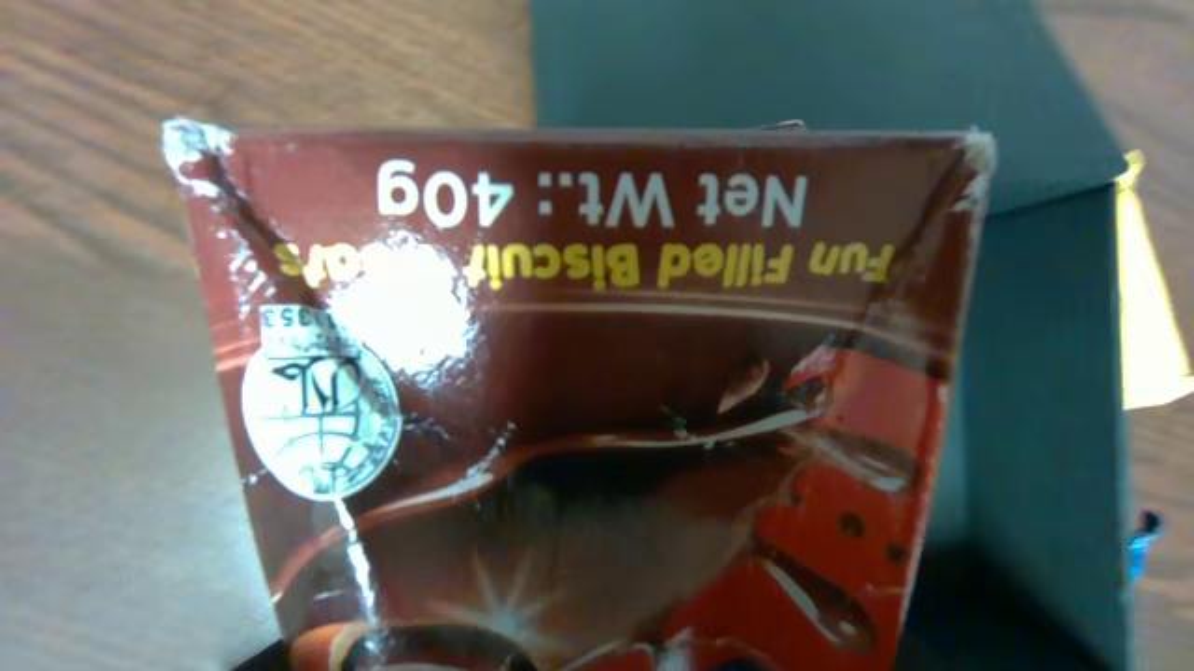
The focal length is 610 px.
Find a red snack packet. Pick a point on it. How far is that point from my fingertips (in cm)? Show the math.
Where the fingertips would meet: at (596, 550), depth ≈ 9.5 cm
Red snack packet: at (586, 342), depth ≈ 5.1 cm
Ahead = object depth − fingertip depth = 5.1 − 9.5 = -4.4 cm
Right of the fingertips ≈ 0.0 cm
Down from the fingertips ≈ -3.3 cm
Straight-line distance = √(ahead² + right² + down²) = √((-4.4)² + 0.0² + (-3.3)²) = 5.5 cm
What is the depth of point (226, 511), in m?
0.237
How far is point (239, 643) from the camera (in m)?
0.238
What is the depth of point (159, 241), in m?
0.233
